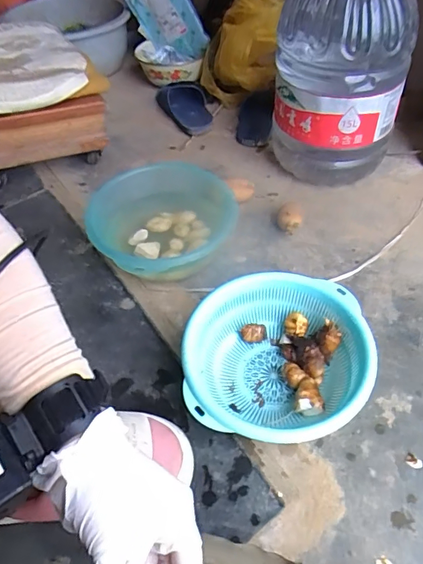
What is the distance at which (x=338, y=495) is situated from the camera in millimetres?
501

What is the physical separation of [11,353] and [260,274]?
1.252 ft

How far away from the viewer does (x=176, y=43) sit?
113.5 cm

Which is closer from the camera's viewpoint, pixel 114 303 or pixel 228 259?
pixel 114 303

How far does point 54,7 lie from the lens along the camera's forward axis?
1312 mm

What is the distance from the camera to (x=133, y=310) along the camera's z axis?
668 millimetres

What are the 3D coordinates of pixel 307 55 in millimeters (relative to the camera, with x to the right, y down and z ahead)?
(165, -386, 720)

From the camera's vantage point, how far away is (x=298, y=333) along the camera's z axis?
0.611 m

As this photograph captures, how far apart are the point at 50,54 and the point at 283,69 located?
453 millimetres

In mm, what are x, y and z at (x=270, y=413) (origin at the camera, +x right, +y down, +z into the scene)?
(78, 171, 568)

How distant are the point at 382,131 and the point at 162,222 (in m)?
0.432

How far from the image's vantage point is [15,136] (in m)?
0.792

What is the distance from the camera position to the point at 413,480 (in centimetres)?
50.6

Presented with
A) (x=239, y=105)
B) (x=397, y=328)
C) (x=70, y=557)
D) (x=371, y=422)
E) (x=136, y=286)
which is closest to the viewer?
(x=70, y=557)

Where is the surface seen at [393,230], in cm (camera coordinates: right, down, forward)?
(33.2, -9.5, 76.4)

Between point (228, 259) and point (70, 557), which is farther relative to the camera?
point (228, 259)

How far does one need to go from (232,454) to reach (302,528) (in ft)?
0.358

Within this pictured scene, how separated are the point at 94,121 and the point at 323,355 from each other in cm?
61.6

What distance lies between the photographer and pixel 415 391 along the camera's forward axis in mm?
571

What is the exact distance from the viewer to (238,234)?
79.0cm

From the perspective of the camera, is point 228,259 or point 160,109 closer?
point 228,259

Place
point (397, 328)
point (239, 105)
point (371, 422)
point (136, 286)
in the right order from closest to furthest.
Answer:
point (371, 422)
point (397, 328)
point (136, 286)
point (239, 105)

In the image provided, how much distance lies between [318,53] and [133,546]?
72.5 centimetres
